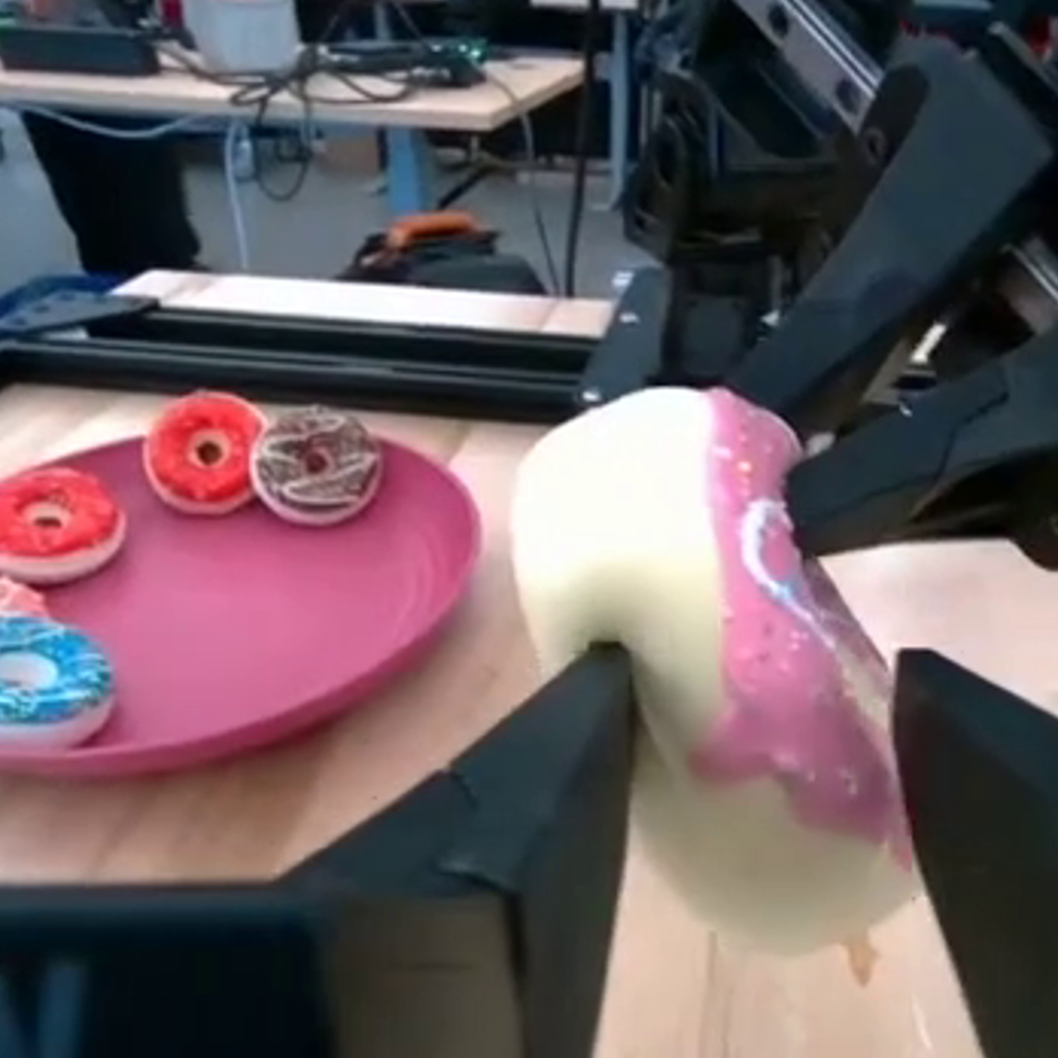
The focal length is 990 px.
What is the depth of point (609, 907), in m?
0.093
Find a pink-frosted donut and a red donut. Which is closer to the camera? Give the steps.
Pink-frosted donut: at (658, 567), depth ≈ 11.2 cm
Red donut: at (205, 430), depth ≈ 39.5 cm
Compare the depths: 11.2 < 39.5
Closer to the camera: pink-frosted donut
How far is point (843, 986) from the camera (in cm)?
23.5
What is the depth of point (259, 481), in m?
0.381
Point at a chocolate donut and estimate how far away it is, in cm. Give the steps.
Position in the image: (314, 460)
Edge pixels: (253, 466), (381, 466)
Apparent size = 381 − 253 = 128 px
Actual size ≈ 4.8 cm
Depth = focal length × actual size / apparent size = 990 × 4.8 / 128 = 37.1 cm
